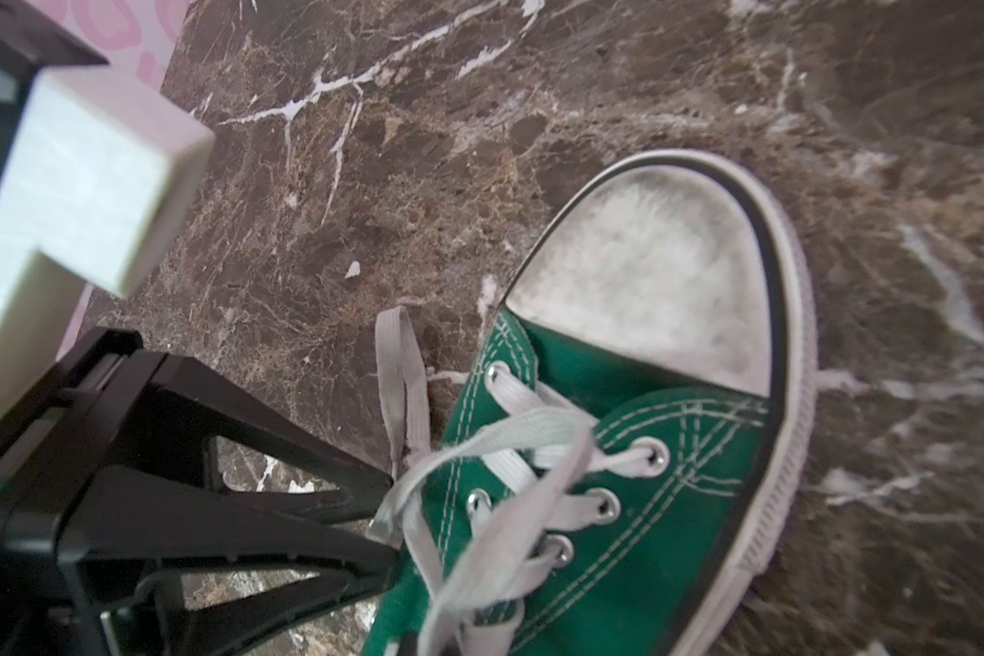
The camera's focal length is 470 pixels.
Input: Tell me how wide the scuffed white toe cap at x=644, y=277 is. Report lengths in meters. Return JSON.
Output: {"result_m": 0.056}
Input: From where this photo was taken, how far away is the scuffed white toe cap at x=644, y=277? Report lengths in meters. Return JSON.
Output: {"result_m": 0.118}
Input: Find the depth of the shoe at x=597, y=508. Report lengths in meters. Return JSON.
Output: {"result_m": 0.121}
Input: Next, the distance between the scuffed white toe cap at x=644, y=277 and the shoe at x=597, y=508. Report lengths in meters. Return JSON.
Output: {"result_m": 0.056}
